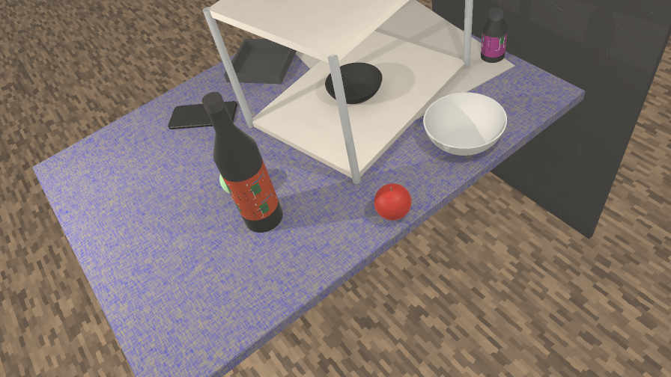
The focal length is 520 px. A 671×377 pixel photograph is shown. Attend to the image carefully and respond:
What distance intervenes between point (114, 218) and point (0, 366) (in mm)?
1207

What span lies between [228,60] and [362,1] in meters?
0.309

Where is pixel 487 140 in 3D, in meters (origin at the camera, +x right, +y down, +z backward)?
(0.303, -0.096, -1.030)

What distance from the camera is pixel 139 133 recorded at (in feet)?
4.043

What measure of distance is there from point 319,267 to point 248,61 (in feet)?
2.173

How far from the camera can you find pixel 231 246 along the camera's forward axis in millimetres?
975

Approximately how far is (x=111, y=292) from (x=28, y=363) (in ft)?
3.888

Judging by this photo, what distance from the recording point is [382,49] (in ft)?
4.142

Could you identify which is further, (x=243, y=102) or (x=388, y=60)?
(x=388, y=60)

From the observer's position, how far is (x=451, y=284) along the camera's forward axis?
1.764 meters

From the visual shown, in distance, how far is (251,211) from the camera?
934 millimetres

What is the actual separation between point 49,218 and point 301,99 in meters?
1.630

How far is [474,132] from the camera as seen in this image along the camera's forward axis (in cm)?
105.7

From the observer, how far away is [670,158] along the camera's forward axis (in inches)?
76.92

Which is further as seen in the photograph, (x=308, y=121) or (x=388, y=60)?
(x=388, y=60)

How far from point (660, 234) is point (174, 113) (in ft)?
5.295

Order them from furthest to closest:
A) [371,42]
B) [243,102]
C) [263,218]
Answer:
[371,42] → [243,102] → [263,218]

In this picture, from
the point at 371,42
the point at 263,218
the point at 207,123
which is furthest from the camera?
the point at 371,42

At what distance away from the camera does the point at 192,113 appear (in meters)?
1.236

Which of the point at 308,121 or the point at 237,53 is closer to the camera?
the point at 308,121

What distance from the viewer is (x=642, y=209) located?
1832mm

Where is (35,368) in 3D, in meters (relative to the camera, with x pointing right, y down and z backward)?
(-1.048, 0.629, -1.812)

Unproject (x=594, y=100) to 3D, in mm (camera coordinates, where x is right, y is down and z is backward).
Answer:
(717, -244, -1437)
